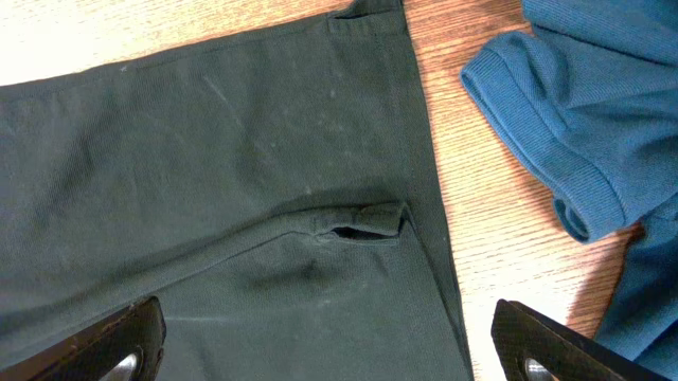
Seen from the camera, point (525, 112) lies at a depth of 18.6cm.
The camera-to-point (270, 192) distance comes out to 19.9cm.
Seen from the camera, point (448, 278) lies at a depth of 19.8cm.
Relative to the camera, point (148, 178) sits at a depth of 20.1cm.
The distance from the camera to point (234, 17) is 19.6cm.
